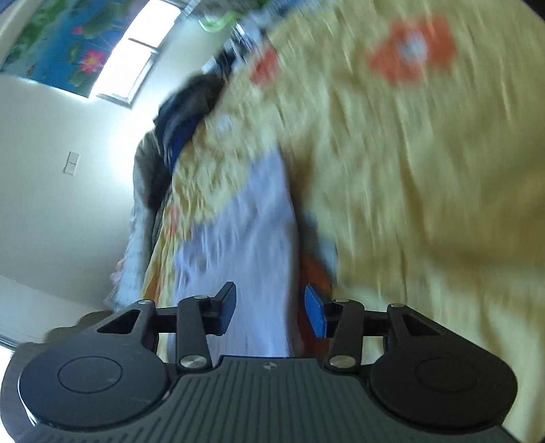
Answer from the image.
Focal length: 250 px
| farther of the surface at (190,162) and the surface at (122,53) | the surface at (122,53) |
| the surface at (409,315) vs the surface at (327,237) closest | the surface at (409,315) |
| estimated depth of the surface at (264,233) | 24 cm |
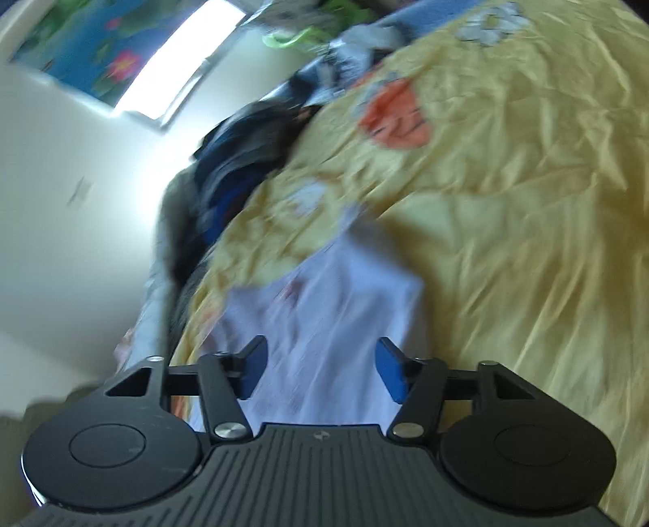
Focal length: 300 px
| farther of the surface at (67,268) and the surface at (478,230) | the surface at (67,268) |
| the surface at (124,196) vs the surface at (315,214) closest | the surface at (315,214) |
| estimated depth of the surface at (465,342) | 15 cm |
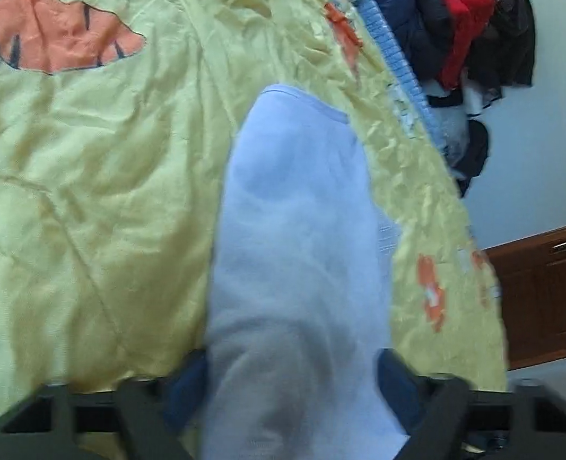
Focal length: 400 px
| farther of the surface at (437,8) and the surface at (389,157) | the surface at (437,8) |
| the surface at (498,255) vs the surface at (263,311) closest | the surface at (263,311) |
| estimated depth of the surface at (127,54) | 16 cm |
